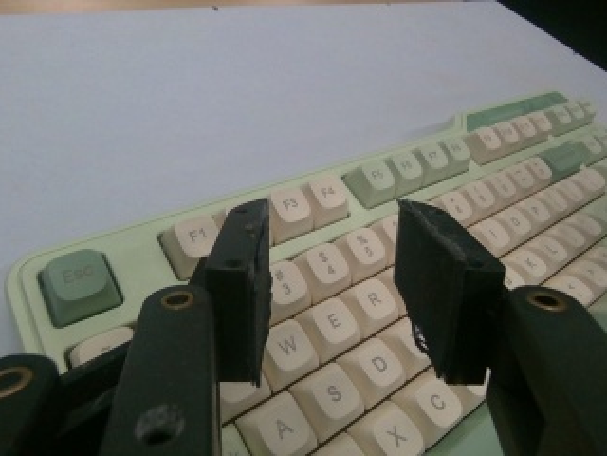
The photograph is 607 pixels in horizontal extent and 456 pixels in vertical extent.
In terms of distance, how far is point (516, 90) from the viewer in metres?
0.372

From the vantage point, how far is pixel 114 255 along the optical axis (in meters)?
0.134

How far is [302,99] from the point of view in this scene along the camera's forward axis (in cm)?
27.6

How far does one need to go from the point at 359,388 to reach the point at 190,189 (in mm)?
124

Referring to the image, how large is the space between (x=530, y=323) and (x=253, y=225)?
0.185 feet

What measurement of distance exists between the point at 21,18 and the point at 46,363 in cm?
28.8

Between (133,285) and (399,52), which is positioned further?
(399,52)

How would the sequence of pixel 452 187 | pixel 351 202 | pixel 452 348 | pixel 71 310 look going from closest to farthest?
pixel 452 348
pixel 71 310
pixel 351 202
pixel 452 187

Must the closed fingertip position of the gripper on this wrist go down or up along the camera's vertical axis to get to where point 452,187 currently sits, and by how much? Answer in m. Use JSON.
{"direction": "up", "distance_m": 0.022}

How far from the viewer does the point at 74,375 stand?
6.3cm

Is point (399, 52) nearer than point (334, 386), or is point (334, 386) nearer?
point (334, 386)

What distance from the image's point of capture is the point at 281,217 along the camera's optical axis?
0.152 meters

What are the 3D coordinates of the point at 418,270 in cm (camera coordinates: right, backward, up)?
(2.6, -9.5, -1.0)

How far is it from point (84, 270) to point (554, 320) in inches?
4.57

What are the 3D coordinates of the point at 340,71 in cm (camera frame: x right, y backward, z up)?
(2.8, -31.2, 11.8)

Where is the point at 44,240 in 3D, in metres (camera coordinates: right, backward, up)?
(-0.105, -0.164, -0.005)

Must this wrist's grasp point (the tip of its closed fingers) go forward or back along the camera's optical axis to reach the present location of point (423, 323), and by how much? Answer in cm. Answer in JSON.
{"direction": "back", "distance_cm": 2.1}

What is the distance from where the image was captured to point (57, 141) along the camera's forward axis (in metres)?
0.199

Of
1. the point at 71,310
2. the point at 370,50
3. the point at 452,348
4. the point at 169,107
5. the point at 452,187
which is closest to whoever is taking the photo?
the point at 452,348

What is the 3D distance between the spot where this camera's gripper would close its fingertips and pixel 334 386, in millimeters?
47

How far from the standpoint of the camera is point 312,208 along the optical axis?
0.163 metres

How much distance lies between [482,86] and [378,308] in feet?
0.951

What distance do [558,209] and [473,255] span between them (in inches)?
6.56

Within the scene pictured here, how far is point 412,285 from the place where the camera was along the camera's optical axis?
98 millimetres

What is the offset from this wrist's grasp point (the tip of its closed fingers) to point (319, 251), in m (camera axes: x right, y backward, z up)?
(-0.001, -0.037, -0.006)

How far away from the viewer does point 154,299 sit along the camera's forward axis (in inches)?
2.86

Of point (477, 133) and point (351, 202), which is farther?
point (477, 133)
